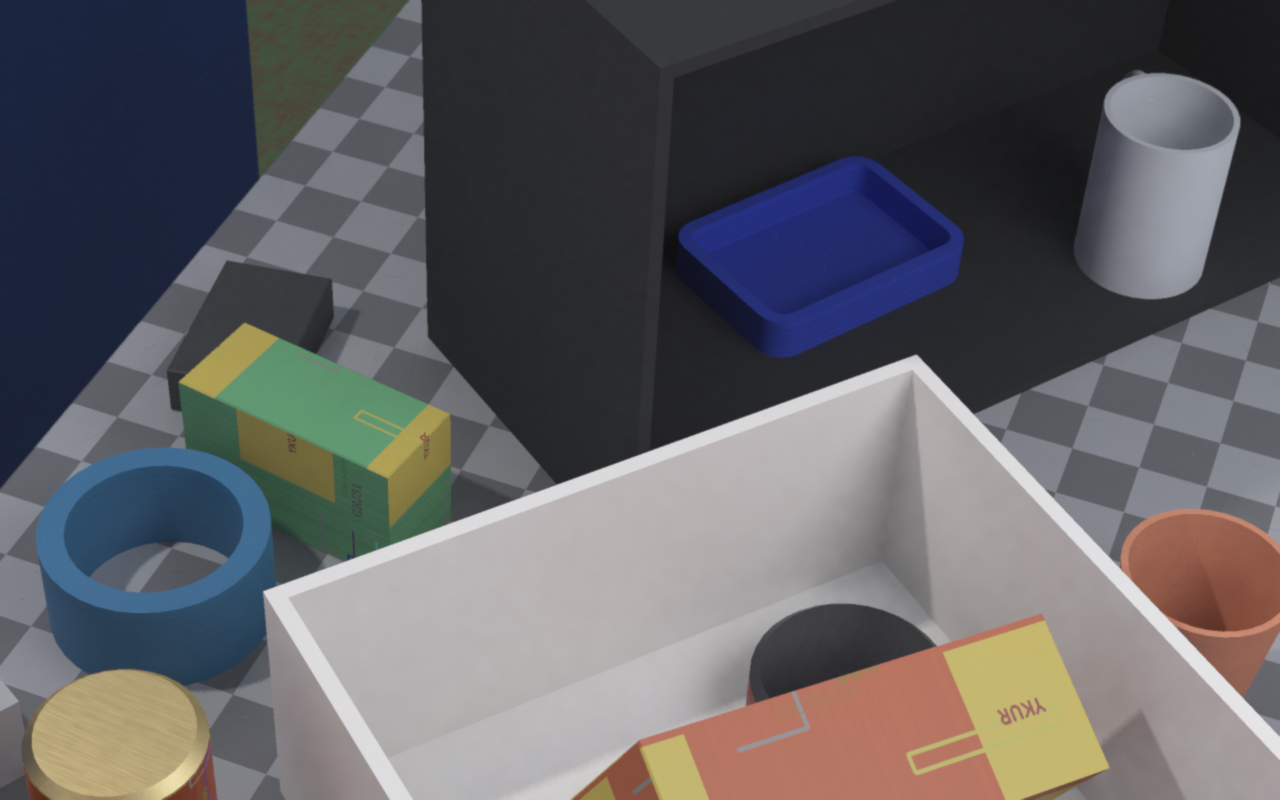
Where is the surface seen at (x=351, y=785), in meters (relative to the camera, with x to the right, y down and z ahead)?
(-0.106, 0.142, 0.908)

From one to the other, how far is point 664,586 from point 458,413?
183 mm

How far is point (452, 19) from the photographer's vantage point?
1073 mm

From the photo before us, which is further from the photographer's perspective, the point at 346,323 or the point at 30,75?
the point at 30,75

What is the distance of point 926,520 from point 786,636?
8.6 cm

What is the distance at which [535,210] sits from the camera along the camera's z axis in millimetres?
1070

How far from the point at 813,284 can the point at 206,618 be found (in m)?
0.380

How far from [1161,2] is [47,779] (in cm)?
82.3

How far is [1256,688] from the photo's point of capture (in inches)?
42.56

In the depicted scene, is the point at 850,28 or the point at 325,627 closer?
the point at 325,627

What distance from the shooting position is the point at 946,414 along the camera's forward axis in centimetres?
103.1

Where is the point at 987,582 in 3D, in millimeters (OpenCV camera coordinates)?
(147, 77, 1045)

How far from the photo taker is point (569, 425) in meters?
1.119

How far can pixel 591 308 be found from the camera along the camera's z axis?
105.7cm

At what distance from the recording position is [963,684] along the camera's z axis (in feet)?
2.996

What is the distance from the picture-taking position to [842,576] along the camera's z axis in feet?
3.660

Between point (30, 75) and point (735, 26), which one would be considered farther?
point (30, 75)
